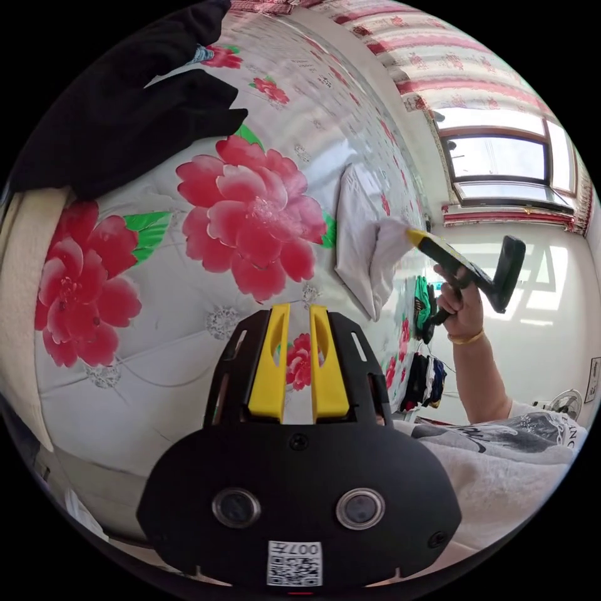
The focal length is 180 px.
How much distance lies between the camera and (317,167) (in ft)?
0.76

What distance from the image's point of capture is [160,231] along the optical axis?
101 mm

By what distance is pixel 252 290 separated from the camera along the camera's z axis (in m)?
0.16

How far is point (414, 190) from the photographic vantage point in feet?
3.75

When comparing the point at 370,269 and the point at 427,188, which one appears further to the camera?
the point at 427,188

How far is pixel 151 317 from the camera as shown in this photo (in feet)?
0.33

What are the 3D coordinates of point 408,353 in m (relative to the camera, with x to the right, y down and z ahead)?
(0.515, 0.231, 0.755)

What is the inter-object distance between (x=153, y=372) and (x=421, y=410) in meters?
1.85

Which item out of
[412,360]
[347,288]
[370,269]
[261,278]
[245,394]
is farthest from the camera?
[412,360]

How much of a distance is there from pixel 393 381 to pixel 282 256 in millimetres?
640

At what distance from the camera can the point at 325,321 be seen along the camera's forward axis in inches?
4.15

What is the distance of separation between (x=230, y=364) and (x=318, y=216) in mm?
224

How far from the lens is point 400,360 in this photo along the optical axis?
0.63 m

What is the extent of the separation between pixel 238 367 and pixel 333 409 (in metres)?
0.04

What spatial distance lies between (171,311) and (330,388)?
124 mm

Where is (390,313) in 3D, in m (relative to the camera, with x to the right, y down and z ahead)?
(0.250, 0.021, 0.471)

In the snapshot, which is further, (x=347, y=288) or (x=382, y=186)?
(x=382, y=186)

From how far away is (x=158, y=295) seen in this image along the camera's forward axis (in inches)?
4.14

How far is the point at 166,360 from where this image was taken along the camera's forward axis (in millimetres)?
109

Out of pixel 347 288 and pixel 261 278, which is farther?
pixel 347 288

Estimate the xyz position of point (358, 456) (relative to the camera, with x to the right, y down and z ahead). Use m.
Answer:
(0.017, 0.047, 0.041)

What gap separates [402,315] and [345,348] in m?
0.63

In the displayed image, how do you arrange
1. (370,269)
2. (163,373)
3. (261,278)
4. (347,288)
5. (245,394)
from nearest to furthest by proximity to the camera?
(245,394), (163,373), (261,278), (347,288), (370,269)
